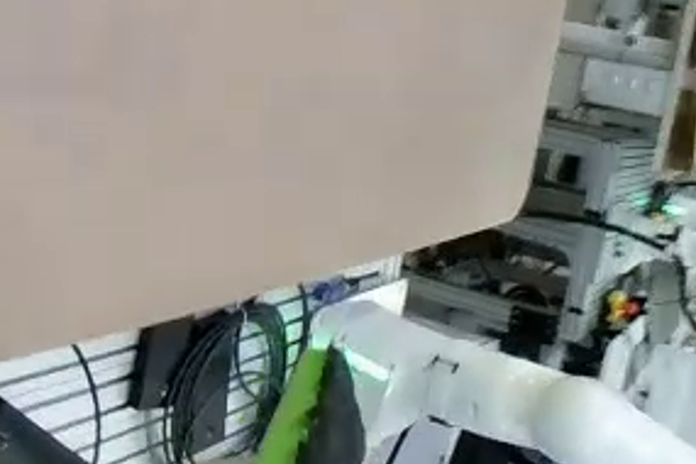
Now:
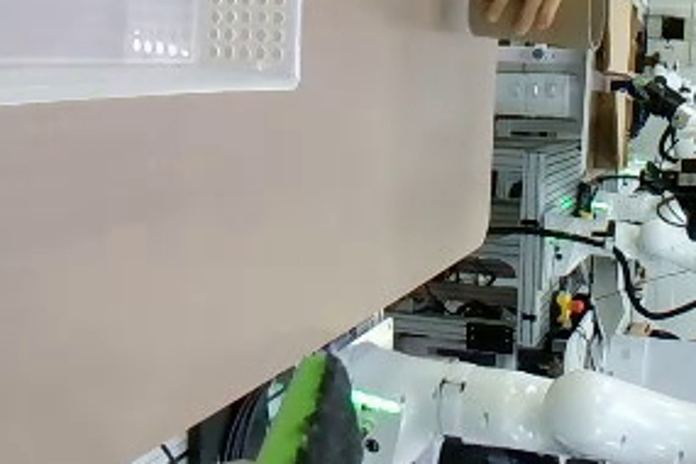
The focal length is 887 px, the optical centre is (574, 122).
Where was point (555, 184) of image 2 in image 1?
[629, 179]
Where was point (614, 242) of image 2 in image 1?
[676, 248]
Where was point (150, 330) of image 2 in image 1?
[47, 220]
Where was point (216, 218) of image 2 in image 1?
[156, 115]
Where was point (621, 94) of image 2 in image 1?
out of view
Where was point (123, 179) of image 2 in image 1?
[37, 46]
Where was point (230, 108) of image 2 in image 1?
out of view
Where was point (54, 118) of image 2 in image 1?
out of view
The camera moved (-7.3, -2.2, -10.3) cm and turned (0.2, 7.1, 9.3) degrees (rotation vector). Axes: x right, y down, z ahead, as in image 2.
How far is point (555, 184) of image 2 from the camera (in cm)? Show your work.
In image 1: (629, 179)
Lens distortion: small
Corrected for the turn = (629, 179) rotated by (-0.2, -7.1, -9.3) degrees = (528, 181)
Parallax in x = 528 - 555 = -27 px
Pixels from centre = 528 - 574 = -46 px
Depth = (focal length × move right - pixels from centre × move ahead) / parallax = (887 × (-7.3) - (-46) × (-10.3)) / (-27) = (-6475.1 - 473.8) / (-27) = -6948.9 / (-27) = 257.4 cm
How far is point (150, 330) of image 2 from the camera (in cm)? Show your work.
In image 1: (47, 220)
Lens distortion: too large to triangulate
Estimated depth ≈ 51.1 cm
